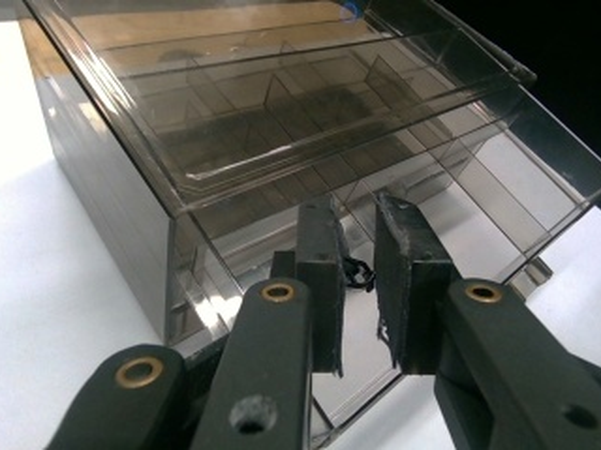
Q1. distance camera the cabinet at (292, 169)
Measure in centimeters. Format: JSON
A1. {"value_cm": 13.7}

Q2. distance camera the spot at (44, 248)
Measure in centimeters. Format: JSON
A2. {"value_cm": 20.5}

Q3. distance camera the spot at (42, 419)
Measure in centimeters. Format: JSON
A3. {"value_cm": 16.3}

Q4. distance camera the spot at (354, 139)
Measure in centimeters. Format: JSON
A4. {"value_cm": 15.3}

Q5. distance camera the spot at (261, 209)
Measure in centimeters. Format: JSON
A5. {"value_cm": 13.7}

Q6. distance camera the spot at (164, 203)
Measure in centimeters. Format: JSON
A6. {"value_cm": 11.5}

